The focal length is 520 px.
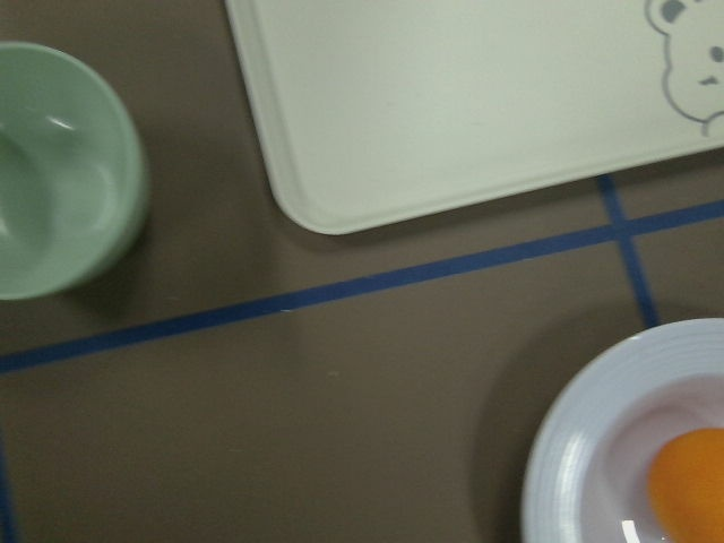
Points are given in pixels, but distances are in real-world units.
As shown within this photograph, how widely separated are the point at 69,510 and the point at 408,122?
31.1 centimetres

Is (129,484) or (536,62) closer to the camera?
(129,484)

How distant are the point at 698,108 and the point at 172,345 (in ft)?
1.167

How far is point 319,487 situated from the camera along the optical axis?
307 millimetres

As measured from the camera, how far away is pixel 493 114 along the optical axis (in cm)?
33.0

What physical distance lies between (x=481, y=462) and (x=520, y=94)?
22.7 centimetres

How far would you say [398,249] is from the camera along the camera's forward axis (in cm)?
32.2

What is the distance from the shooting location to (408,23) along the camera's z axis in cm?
34.0

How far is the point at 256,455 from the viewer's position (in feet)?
1.015

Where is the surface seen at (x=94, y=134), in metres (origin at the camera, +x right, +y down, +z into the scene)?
(-0.156, -0.081, 0.306)

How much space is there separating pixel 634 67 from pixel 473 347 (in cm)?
20.5

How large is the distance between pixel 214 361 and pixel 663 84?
1.072 feet

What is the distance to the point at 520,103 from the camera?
1.083ft

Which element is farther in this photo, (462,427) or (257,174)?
(257,174)

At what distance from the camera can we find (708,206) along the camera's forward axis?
320 mm

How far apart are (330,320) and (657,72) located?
0.844 ft

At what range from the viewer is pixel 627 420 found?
0.295 metres

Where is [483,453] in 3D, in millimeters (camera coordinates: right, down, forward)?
(71, 105, 308)

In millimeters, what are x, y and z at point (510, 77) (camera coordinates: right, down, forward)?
(94, -124, 333)

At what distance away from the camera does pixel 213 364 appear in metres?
0.316

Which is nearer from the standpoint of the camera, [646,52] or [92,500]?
[92,500]
